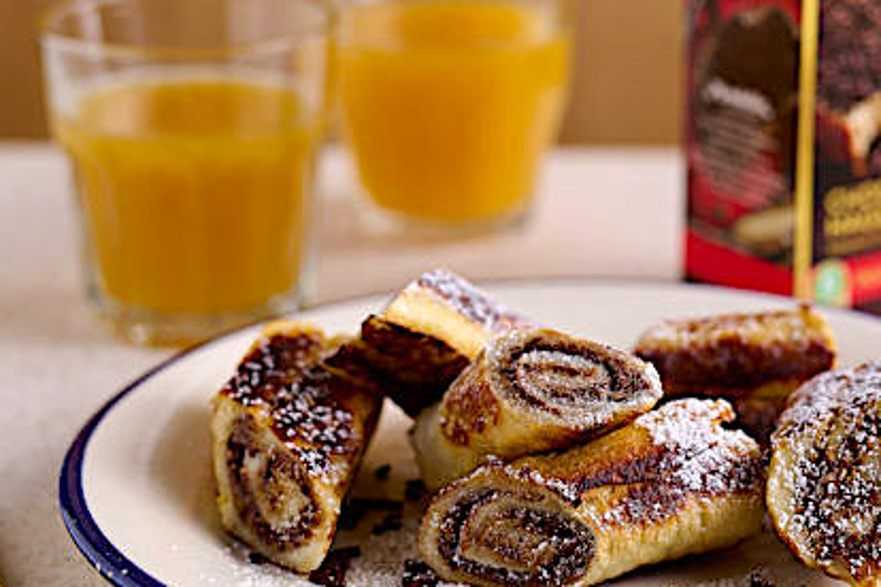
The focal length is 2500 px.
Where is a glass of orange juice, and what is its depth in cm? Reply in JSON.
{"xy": [190, 145], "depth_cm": 71.2}
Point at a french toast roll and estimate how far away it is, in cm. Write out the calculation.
Location: (601, 505)
Endpoints: (422, 551), (762, 462)
Apparent size = √((762 − 422)² + (551 − 462)²) = 351 px
Physical size ≈ 7.6 cm
Depth = focal length × physical size ÷ apparent size = 2500 × 7.6 ÷ 351 = 54.1 cm
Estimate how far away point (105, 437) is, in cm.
58.6
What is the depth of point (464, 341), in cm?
57.2
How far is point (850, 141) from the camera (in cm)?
68.2
